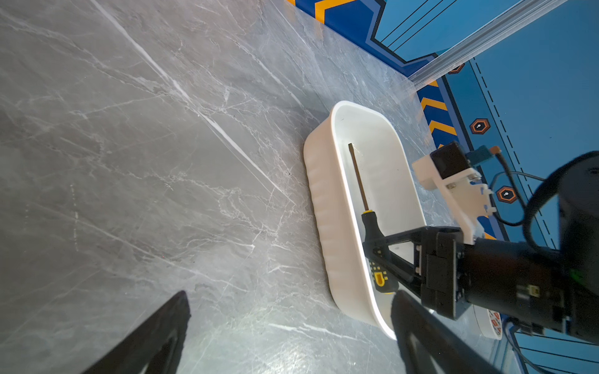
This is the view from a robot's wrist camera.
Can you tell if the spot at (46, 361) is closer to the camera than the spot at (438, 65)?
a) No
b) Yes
b
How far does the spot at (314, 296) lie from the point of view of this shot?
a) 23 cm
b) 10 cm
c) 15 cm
a
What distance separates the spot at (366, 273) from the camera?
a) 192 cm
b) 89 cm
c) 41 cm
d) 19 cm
d
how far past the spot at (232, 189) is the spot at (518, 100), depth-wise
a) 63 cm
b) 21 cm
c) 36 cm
c
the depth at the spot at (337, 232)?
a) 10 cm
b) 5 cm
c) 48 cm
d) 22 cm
d
